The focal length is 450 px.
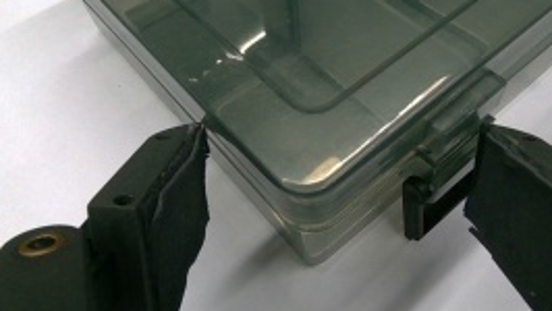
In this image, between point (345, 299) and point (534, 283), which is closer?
point (534, 283)

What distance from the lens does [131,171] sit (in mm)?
80

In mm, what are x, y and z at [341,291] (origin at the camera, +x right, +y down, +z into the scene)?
(17, 35, 114)

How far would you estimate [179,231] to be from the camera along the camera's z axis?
83 mm

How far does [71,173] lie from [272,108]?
3.41 inches

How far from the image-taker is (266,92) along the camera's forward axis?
8.6cm

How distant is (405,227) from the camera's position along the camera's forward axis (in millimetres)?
110

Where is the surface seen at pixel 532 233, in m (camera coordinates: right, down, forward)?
(0.044, 0.014, 0.075)

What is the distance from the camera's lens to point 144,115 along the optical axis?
152 mm

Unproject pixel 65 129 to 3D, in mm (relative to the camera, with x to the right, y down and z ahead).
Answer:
(-69, -8, 152)

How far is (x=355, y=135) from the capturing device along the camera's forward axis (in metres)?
0.079

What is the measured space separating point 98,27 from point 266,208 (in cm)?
10.9

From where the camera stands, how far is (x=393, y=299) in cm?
11.2

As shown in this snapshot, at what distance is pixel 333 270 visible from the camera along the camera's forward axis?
117 mm

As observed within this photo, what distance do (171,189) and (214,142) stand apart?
0.018 meters

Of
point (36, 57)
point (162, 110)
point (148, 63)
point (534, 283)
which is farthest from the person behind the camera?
point (36, 57)

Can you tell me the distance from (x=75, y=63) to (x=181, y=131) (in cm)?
9.6

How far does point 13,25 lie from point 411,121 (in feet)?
0.558

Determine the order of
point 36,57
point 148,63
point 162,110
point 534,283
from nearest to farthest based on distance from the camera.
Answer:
point 534,283 → point 148,63 → point 162,110 → point 36,57

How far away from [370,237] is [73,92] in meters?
0.113

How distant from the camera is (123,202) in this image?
2.83 inches

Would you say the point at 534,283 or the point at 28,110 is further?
the point at 28,110

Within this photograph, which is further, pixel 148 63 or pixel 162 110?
pixel 162 110
